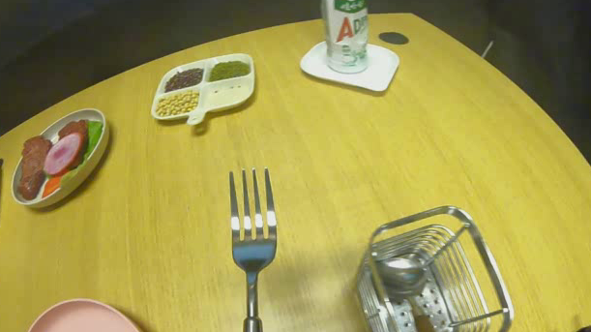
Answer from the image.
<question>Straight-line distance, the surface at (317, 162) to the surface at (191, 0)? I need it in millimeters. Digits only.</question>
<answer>419</answer>
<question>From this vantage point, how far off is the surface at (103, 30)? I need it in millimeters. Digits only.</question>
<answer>453</answer>
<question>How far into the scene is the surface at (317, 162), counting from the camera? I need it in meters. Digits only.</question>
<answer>0.332</answer>
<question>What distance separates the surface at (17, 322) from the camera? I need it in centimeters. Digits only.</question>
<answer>21.4</answer>
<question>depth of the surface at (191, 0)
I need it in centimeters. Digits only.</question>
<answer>47.2</answer>
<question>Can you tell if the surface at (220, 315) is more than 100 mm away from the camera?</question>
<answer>yes</answer>
